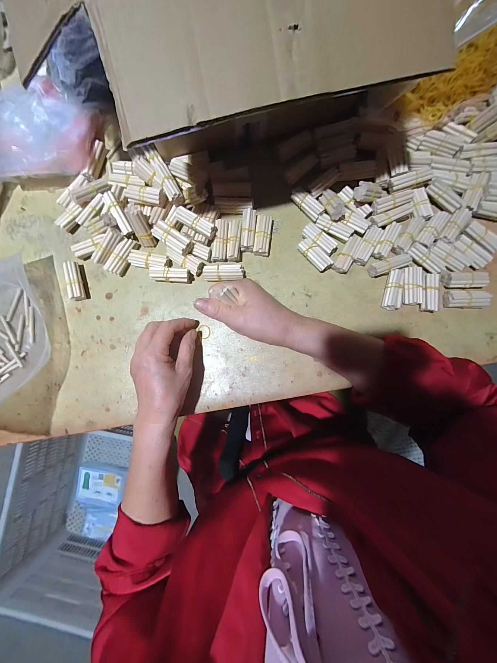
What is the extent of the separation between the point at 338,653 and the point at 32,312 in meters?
0.498

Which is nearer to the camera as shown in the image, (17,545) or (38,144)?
(38,144)

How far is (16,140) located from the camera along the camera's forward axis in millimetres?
341

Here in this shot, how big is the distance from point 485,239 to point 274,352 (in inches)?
12.72

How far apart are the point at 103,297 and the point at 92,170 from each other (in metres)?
0.195

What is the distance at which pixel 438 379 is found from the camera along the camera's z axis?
0.274 metres

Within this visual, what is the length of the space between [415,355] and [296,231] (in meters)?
0.230

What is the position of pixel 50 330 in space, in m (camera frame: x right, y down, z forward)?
(-0.301, -0.001, 0.371)

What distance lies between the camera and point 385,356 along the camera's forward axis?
283 millimetres

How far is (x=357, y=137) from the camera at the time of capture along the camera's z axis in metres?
0.359

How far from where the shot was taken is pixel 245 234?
355 mm

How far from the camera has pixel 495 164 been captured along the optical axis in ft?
1.115

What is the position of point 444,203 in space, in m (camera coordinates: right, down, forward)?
(0.270, -0.177, 0.349)

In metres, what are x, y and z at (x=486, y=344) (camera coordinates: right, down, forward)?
(0.326, 0.019, 0.346)

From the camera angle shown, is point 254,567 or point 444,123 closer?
point 254,567

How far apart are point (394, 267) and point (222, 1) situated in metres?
0.315

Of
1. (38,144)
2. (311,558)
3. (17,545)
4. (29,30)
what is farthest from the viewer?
(17,545)

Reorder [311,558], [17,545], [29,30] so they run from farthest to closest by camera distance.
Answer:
[17,545] → [29,30] → [311,558]

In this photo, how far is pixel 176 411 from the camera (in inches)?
11.62

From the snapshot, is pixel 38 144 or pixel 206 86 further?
pixel 38 144

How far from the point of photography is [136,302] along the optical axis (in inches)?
14.66

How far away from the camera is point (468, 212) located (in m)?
0.345
